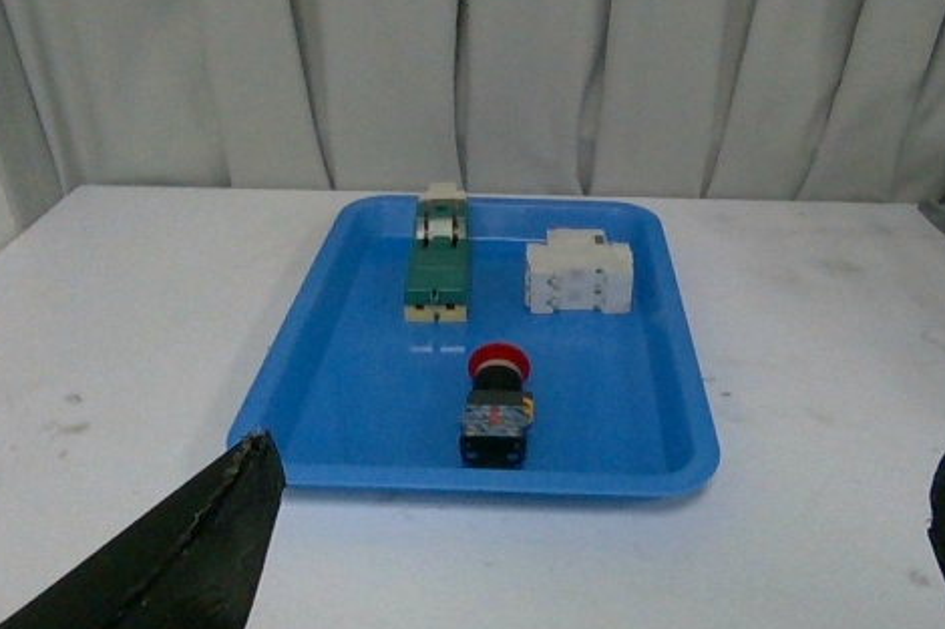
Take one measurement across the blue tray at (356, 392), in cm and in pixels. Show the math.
Physical size ~ 26.3 cm
Opposite edges: (275, 338), (691, 352)
Size in pixels = sqrt((691 - 275)**2 + (352 - 338)**2) = 416 px
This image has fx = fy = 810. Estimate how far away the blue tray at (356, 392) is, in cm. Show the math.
Depth = focal length * physical size / size in pixels = 810 * 26.3 / 416 = 51.2 cm
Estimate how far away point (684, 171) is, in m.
0.719
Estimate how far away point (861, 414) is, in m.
0.502
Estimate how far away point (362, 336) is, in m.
0.563
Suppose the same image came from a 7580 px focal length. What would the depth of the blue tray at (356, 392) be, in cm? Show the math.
Depth = focal length * physical size / size in pixels = 7580 * 26.3 / 416 = 479.2 cm
